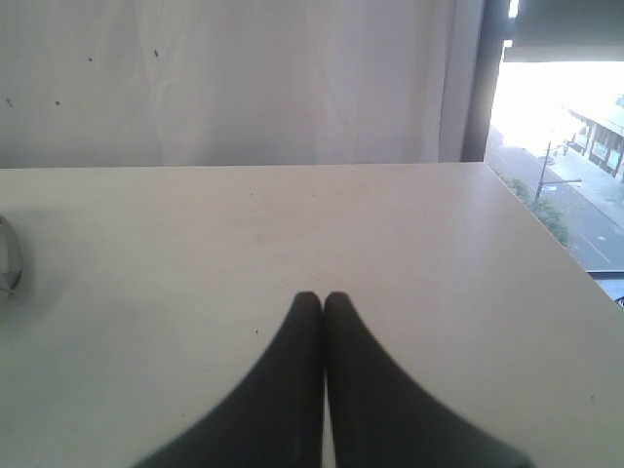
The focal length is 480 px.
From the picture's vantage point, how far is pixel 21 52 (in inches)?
28.30

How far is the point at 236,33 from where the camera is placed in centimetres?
72.0

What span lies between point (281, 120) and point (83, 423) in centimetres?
55.3

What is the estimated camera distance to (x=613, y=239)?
6.022 feet

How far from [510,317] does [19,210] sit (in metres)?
0.584

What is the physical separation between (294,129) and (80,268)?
413 mm

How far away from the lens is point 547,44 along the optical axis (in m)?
0.961

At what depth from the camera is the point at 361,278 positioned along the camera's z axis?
48.1 centimetres

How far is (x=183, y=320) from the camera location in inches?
16.70

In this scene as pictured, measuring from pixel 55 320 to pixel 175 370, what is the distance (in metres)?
0.135

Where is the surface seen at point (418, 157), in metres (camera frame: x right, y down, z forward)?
(0.187, -0.093, 0.835)

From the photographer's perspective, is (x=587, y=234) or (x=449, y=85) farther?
(x=587, y=234)

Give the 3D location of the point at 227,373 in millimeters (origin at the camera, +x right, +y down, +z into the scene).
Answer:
(-63, 124, 369)

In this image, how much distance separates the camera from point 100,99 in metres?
0.755

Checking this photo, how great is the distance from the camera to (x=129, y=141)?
787 mm

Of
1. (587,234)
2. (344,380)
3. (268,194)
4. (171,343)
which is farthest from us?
(587,234)

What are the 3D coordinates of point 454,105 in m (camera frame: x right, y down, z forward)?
(0.239, -0.175, 0.802)

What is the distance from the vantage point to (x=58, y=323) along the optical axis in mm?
421

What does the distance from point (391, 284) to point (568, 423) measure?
0.188 metres

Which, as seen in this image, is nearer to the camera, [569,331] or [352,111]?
[569,331]

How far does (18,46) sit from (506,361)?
0.765 metres

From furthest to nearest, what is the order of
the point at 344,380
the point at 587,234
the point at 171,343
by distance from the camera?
the point at 587,234
the point at 171,343
the point at 344,380

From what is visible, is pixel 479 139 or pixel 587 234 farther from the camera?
pixel 587 234
